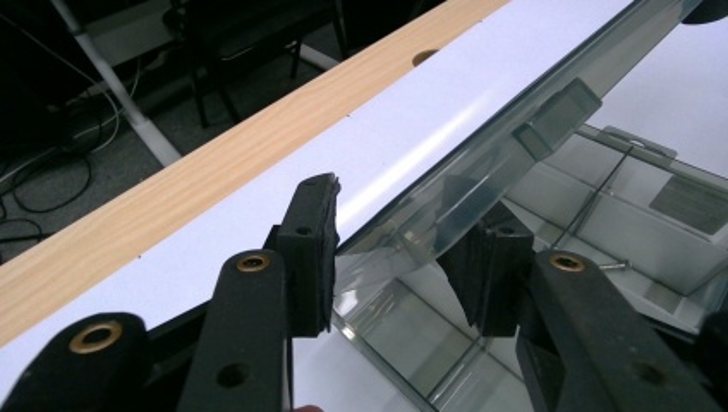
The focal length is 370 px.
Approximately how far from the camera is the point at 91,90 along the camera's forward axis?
150.0 centimetres

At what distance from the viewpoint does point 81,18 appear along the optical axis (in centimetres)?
115.9

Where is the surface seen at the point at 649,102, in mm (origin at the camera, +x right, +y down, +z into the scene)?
(235, -85, 304)

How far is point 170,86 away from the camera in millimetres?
1635

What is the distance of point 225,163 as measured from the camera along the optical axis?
0.340 m

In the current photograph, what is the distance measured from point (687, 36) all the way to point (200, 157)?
48.0 cm

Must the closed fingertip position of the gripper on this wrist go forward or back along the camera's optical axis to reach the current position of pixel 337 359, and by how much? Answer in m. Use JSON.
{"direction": "forward", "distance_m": 0.088}

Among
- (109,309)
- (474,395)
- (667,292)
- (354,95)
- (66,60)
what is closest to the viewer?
(474,395)

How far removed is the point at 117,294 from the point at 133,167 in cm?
128.3

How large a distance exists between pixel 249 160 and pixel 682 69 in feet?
1.291

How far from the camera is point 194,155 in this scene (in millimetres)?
351

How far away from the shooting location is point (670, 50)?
34.6 centimetres

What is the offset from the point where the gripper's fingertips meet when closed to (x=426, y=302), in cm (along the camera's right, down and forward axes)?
(2.6, 5.4, 10.1)

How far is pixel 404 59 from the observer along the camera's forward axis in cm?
42.5

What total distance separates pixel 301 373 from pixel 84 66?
5.542 ft

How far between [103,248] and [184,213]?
0.212ft

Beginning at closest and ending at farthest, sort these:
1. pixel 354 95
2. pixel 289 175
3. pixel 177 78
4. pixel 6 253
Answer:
pixel 289 175, pixel 354 95, pixel 6 253, pixel 177 78

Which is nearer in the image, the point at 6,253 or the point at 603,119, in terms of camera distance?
the point at 603,119

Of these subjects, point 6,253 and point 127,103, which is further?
point 127,103

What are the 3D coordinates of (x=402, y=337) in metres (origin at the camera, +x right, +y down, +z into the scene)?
(0.021, 0.071, 0.202)

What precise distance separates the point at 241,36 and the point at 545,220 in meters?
0.961

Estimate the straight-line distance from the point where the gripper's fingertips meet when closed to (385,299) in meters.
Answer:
0.117

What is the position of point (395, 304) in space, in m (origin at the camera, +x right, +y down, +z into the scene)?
(0.018, 0.057, 0.214)

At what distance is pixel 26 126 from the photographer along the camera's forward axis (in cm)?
130.6

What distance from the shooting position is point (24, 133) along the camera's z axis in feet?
4.318

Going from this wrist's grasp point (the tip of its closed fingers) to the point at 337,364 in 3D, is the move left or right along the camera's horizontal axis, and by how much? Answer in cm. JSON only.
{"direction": "left", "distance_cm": 2.4}

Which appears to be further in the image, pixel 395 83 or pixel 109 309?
pixel 395 83
